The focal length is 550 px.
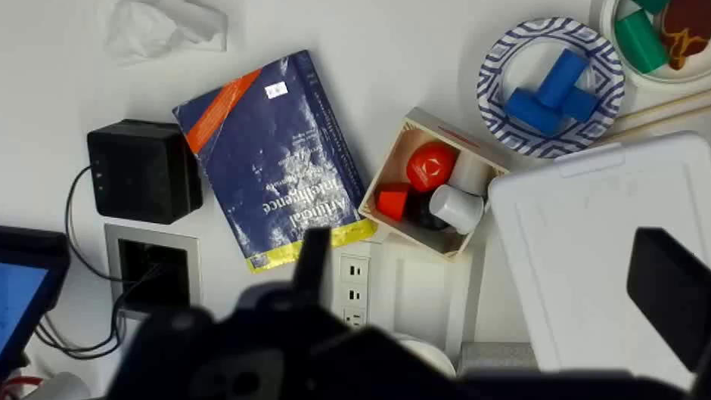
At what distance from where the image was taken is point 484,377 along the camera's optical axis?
9.6 centimetres

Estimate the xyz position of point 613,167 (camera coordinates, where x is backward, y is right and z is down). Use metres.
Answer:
(-0.506, 0.240, -0.030)

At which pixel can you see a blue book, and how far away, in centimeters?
(274,153), 67.8 centimeters

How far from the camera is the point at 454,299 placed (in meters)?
0.704

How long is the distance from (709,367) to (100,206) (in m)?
0.757

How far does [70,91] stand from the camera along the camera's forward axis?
2.583 ft

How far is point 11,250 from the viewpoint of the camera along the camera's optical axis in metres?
0.887

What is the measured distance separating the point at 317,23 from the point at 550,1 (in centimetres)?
26.5

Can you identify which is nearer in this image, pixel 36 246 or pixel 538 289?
pixel 538 289

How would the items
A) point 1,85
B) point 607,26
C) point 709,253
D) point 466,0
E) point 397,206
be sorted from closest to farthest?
point 709,253, point 607,26, point 466,0, point 397,206, point 1,85

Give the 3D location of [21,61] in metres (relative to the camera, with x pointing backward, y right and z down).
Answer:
(-0.794, -0.468, -0.195)

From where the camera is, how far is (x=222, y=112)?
2.229 ft

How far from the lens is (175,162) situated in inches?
27.64

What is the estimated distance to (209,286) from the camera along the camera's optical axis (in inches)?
32.54

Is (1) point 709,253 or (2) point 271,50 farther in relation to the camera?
(2) point 271,50

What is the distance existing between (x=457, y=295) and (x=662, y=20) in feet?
1.263

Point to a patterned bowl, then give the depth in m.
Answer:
(493,83), 0.601 m

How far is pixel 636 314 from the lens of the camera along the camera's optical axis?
55.0 cm

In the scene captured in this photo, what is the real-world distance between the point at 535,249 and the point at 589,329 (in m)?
0.104
